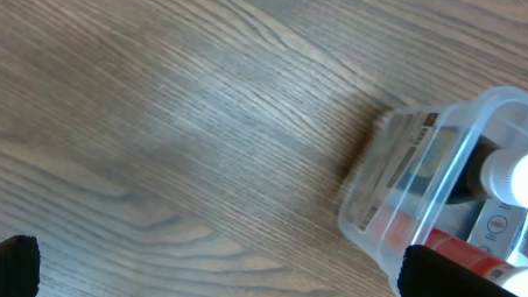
Query: How far do I need to slide sideways to line up with the white ribbed cap located at x=523, y=181?
(A) 15.3 centimetres to the right
(B) 15.3 centimetres to the left
Result: A
Query: Checking: how far is the white ribbed cap located at x=523, y=181 from my camera right now?
(A) 44.3 centimetres
(B) 28.8 centimetres
(C) 18.7 centimetres
Result: C
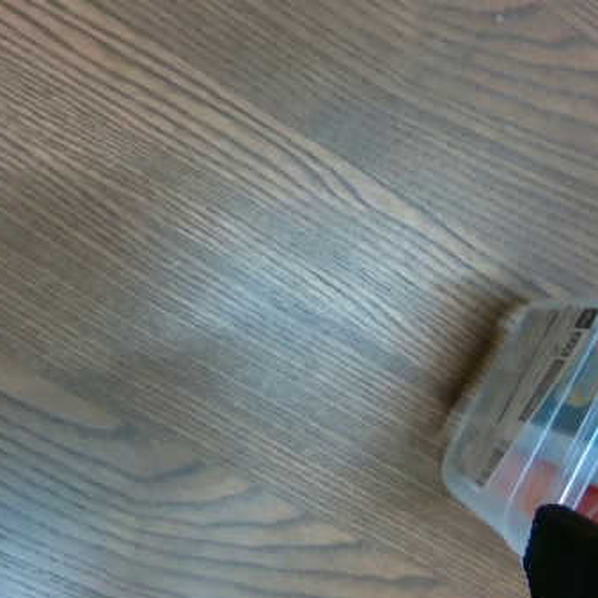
Query: How far do I need to slide sideways to line up with the container located at x=554, y=391?
(A) 12.2 centimetres to the right
(B) 12.2 centimetres to the left
Result: A
Query: Checking: how far is the container located at x=554, y=391 from my camera right now?
(A) 99.1 centimetres
(B) 22.9 centimetres
(C) 47.7 centimetres
Result: B
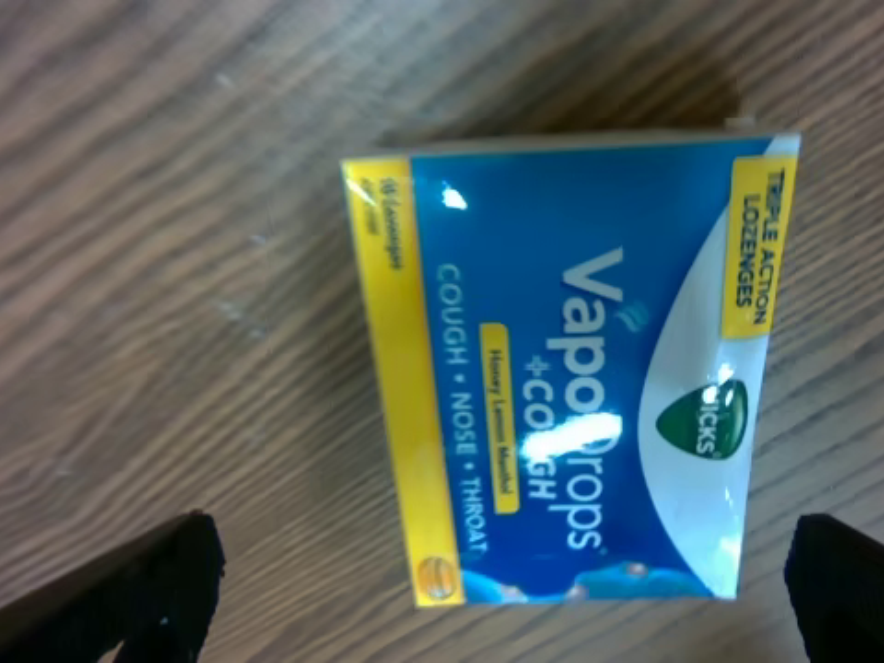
Query: How far do I need to slide sideways to line up with the box located at x=571, y=256 in centimeters?
Result: 1.4 centimetres to the right.
Query: Checking: how far is the box located at x=571, y=256 from my camera right now?
(A) 6.0 centimetres
(B) 20.4 centimetres
(C) 11.0 centimetres
(D) 3.2 centimetres
Result: C
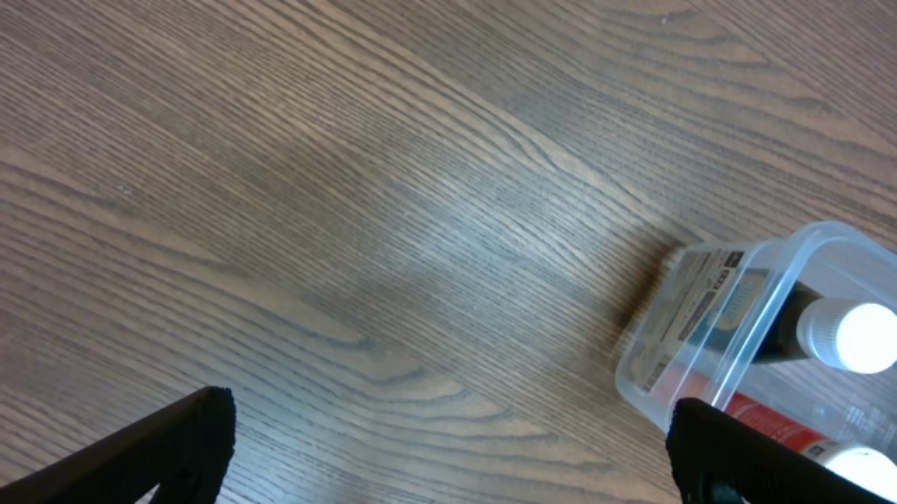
Query: How far do I need to slide sideways to line up with the container located at x=702, y=328?
(A) 12.7 centimetres to the left
(B) 12.7 centimetres to the right
Result: B
Query: Checking: how far is the container located at x=702, y=328 from my camera right now?
(A) 7.5 centimetres
(B) 15.6 centimetres
(C) 22.6 centimetres
(D) 10.8 centimetres
Result: C
